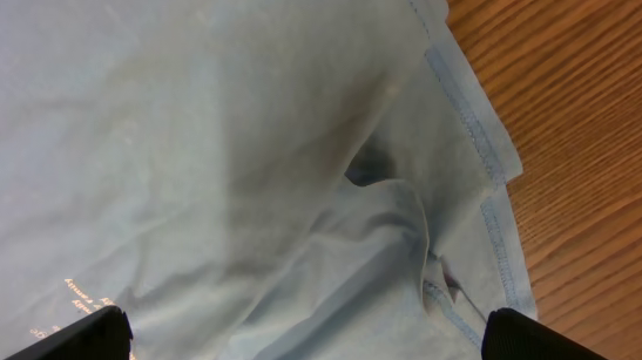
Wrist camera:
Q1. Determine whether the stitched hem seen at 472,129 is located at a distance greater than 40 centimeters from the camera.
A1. no

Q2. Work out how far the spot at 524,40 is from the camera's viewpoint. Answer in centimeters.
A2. 18.0 centimeters

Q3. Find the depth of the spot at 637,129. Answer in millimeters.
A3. 194 millimeters

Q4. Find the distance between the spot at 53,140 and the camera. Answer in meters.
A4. 0.199 meters

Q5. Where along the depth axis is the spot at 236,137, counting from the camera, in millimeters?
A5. 197 millimeters

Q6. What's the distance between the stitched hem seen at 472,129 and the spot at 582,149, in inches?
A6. 2.3 inches

